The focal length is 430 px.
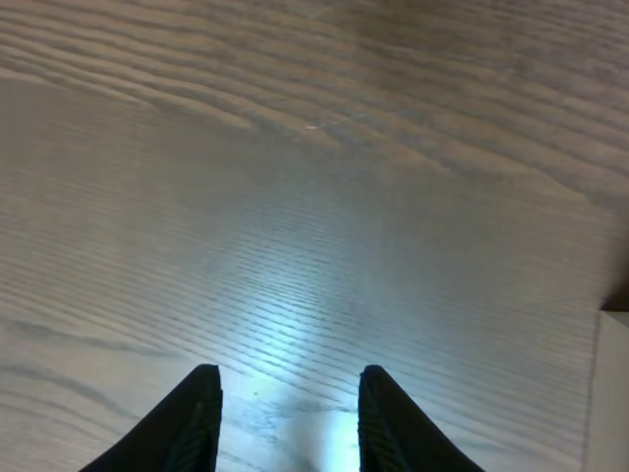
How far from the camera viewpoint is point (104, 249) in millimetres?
316

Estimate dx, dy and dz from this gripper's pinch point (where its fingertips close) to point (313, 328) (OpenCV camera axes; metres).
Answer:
(0.006, 0.034, 0.217)

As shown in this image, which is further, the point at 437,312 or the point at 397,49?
the point at 437,312

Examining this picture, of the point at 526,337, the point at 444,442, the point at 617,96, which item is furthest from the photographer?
the point at 526,337

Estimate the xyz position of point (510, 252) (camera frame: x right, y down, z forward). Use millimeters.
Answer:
(130, 11, 291)

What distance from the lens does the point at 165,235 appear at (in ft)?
1.018

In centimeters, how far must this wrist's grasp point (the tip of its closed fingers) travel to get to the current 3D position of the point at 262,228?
21.4

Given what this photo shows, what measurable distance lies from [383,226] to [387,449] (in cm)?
23.2

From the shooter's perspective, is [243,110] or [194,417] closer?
[194,417]

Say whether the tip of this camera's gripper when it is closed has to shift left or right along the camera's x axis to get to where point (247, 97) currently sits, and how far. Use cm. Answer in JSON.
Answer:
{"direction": "left", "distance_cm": 3.9}

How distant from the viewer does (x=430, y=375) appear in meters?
0.310

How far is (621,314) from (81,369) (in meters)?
0.396

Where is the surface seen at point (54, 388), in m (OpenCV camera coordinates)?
(-0.219, 0.128, 0.341)

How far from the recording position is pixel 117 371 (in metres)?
0.333

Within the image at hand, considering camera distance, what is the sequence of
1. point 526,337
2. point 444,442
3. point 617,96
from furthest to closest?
point 526,337, point 617,96, point 444,442

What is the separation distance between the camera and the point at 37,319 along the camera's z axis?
33.2cm

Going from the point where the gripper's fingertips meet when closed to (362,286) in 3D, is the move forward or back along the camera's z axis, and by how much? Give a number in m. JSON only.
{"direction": "forward", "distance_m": 0.209}

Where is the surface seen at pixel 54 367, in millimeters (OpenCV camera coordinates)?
(-216, 110, 338)

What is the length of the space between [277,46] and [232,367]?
0.234 meters

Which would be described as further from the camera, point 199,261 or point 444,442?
point 199,261

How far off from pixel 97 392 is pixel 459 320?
0.951ft

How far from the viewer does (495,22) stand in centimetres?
26.9

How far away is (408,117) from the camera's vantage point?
283 millimetres

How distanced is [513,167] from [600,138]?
53 mm

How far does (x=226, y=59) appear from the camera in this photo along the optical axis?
0.286 m

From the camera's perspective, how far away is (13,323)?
1.097 ft

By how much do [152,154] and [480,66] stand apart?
0.748 ft
